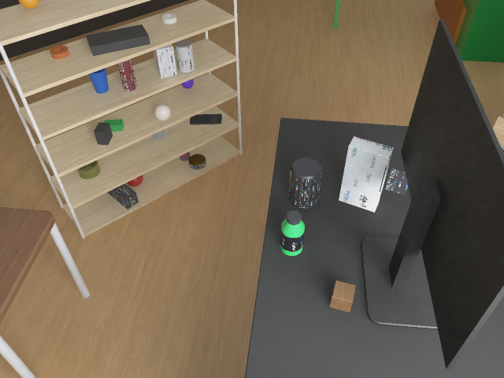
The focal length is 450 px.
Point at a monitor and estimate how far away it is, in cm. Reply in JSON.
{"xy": [443, 214], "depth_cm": 73.6}
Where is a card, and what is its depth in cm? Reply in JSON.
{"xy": [397, 182], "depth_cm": 117.7}
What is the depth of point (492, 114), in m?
2.56
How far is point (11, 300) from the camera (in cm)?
124.4
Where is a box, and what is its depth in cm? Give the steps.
Pixel: (365, 173)
Opposite edges: (344, 169), (384, 179)
Size in the image = √((384 - 344)² + (179 - 169)²) = 41 px
True size ≈ 9.2 cm
Distance from the camera = focal length × true size / size in the image = 450 × 9.2 / 41 = 101.0 cm
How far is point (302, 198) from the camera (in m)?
1.08
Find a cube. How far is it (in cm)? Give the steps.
Pixel: (342, 296)
Opposite edges: (339, 309), (345, 283)
Size in the image = √((345 - 339)² + (309 - 283)²) = 27 px
True size ≈ 5.4 cm
Distance from the camera = focal length × true size / size in the image = 450 × 5.4 / 27 = 90.0 cm
